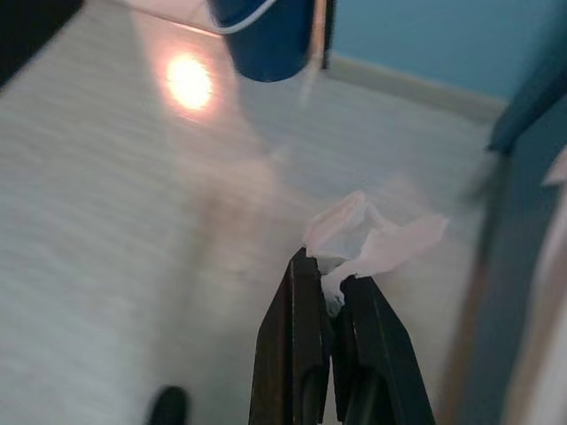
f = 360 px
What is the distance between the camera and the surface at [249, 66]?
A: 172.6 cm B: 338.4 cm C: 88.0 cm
C: 88.0 cm
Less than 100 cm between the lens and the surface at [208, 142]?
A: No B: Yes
B: Yes
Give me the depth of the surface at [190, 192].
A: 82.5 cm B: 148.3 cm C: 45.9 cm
A: 82.5 cm
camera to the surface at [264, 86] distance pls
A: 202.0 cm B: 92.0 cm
B: 92.0 cm
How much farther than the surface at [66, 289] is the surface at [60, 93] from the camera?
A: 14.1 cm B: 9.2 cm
A: 14.1 cm
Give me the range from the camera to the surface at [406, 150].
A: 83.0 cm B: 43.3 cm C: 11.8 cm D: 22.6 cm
A: 83.0 cm
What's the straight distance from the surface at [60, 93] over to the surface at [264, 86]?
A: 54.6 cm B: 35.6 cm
A: 54.6 cm
